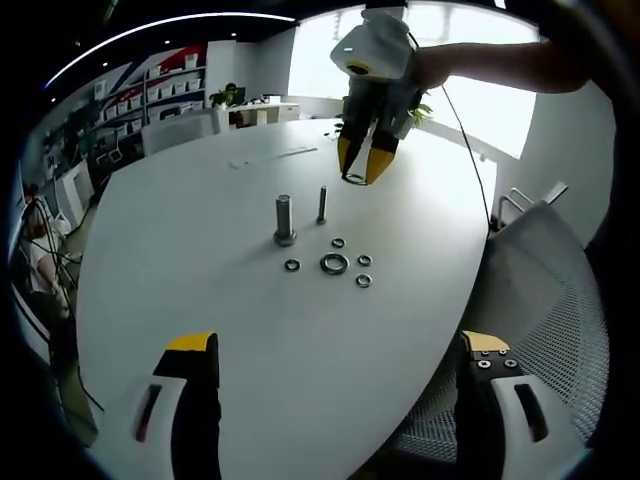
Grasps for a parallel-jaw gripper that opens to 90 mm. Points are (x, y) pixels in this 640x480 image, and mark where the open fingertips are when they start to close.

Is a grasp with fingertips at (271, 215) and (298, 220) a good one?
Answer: Yes

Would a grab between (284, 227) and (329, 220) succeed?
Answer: No

